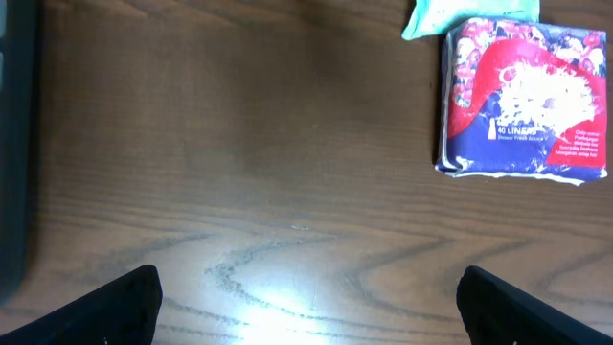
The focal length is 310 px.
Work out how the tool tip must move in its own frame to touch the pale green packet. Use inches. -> 4.8 inches right, 3.1 inches up, 9.9 inches forward
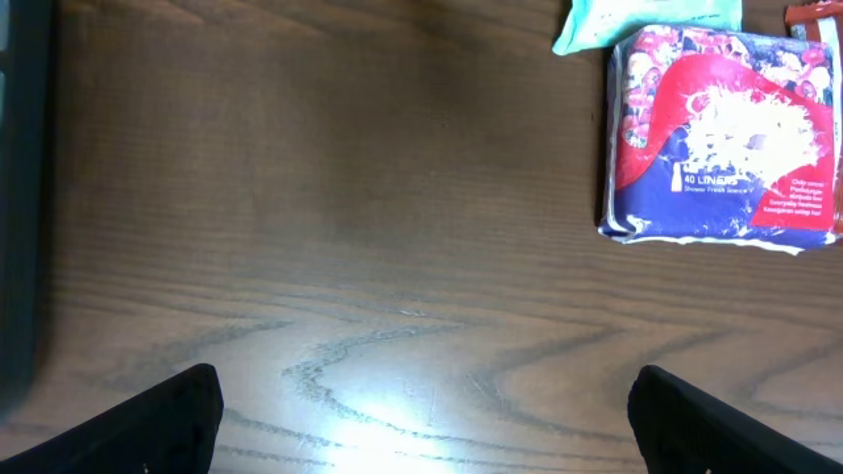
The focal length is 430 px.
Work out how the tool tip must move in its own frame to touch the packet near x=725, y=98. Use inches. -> 6.6 inches right, 1.5 inches up, 7.0 inches forward
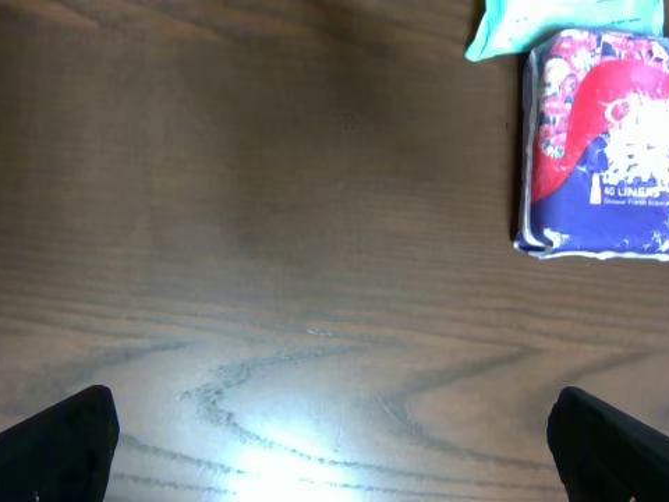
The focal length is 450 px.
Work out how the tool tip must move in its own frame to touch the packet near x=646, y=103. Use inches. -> 6.6 inches right, 1.5 inches up, 7.1 inches forward
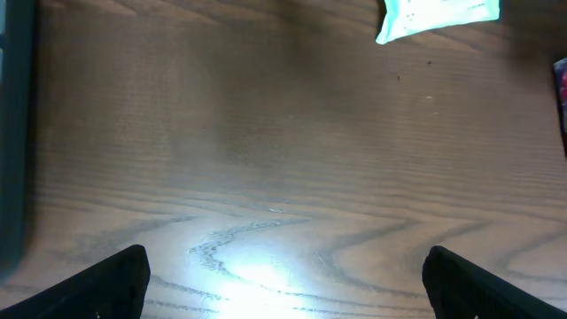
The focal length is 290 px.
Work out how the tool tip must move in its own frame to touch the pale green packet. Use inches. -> 5.2 inches right, 3.0 inches up, 10.0 inches forward
